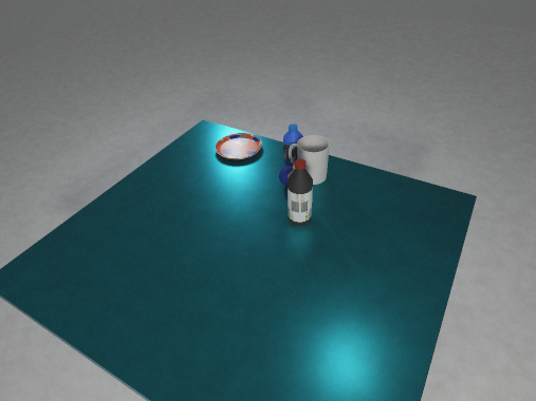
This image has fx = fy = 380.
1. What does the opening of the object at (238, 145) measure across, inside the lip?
0.168m
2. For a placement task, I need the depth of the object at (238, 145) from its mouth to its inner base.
0.012m
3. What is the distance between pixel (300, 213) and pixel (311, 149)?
0.288m
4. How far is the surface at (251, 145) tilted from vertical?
88 deg
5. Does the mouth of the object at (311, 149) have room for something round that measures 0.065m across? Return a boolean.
true
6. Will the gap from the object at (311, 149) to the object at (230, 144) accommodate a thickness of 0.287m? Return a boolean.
false
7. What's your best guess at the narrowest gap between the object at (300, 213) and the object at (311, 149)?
0.122m
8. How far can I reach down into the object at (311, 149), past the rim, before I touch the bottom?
0.125m
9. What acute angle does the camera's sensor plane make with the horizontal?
49 deg
